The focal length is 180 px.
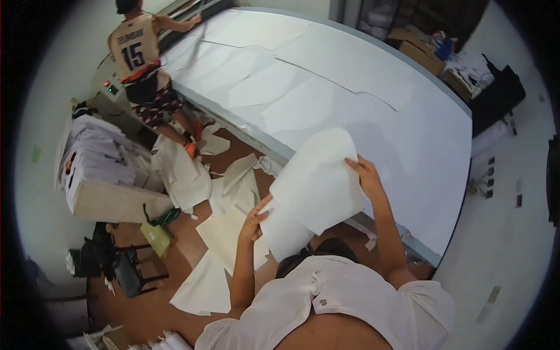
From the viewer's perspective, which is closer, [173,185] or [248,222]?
[248,222]

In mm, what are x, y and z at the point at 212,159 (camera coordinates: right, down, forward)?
(-691, -193, 1514)

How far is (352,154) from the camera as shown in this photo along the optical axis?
417mm

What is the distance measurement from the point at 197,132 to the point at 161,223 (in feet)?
3.116

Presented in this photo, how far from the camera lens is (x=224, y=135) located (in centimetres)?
153.8

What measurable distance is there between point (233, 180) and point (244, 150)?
0.302 metres

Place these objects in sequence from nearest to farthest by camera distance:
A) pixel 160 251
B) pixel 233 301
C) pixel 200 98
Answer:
pixel 233 301 < pixel 200 98 < pixel 160 251

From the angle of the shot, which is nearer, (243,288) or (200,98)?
(243,288)

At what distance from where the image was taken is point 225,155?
5.001ft

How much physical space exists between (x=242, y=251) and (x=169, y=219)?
142.4 cm

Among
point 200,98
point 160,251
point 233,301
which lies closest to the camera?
point 233,301

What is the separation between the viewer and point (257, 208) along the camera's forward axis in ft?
1.599

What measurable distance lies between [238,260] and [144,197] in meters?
1.426

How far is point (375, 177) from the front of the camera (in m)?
0.403

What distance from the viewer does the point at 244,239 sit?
0.467 m

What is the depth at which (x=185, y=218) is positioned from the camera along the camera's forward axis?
4.745 feet

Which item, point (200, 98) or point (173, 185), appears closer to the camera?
point (200, 98)

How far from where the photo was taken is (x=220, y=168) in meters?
1.499

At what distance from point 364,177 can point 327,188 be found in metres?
0.096

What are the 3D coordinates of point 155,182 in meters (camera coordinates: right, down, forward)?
(-1.291, 0.012, 1.389)

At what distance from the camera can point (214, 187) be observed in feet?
4.798

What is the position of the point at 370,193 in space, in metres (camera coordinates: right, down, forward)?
(0.203, 0.029, 0.407)

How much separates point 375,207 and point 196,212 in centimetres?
149.7
